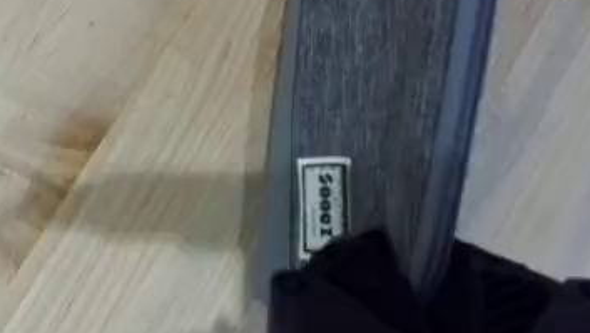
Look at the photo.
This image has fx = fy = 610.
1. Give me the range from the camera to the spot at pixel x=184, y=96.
Roughly 10.4 inches from the viewpoint.
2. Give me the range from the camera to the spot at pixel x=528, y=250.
Roughly 10.9 inches from the viewpoint.
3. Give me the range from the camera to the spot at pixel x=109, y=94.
Roughly 10.2 inches from the viewpoint.
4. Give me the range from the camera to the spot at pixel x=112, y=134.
Roughly 10.1 inches from the viewpoint.
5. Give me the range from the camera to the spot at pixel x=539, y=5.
Roughly 11.5 inches from the viewpoint.
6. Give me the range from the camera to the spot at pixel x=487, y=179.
Roughly 10.9 inches from the viewpoint.
